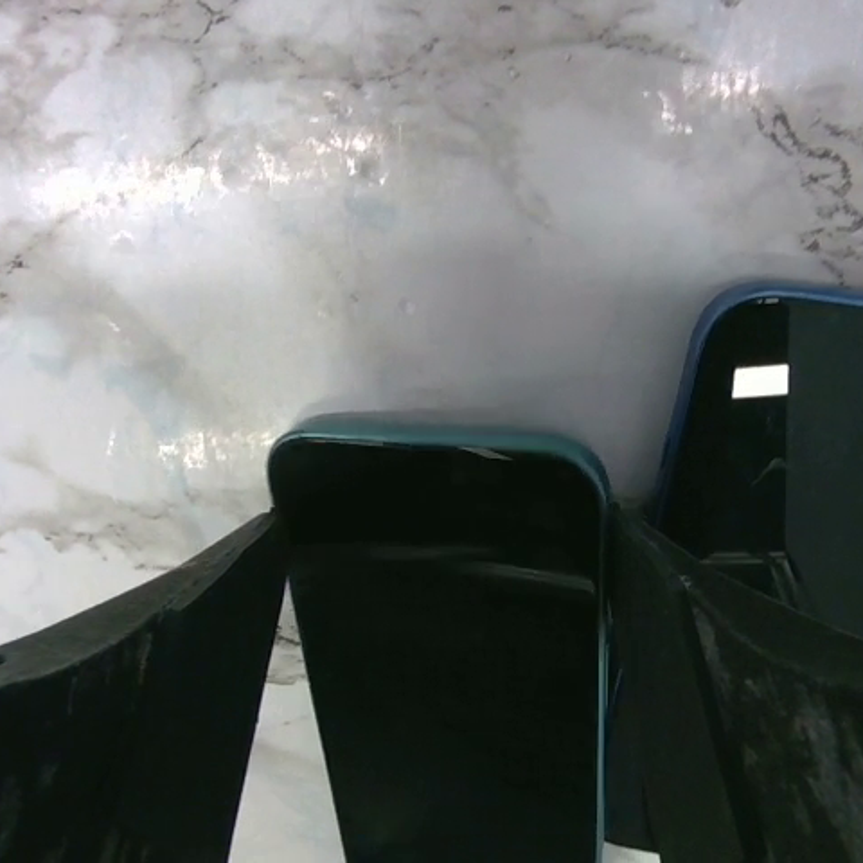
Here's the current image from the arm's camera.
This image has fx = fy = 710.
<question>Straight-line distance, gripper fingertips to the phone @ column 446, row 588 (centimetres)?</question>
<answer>1.3 centimetres</answer>
